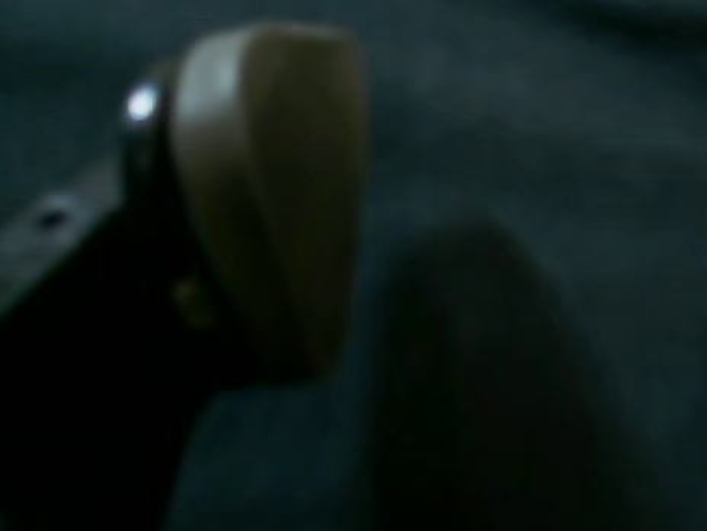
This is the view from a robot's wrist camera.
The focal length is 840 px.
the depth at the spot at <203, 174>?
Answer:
Around 3.3 in
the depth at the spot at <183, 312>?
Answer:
Around 3.5 in
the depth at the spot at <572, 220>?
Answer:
Around 4.5 in
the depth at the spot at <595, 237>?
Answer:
Around 4.5 in
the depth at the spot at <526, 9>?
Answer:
Around 4.9 in
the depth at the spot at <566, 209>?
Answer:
Around 4.6 in
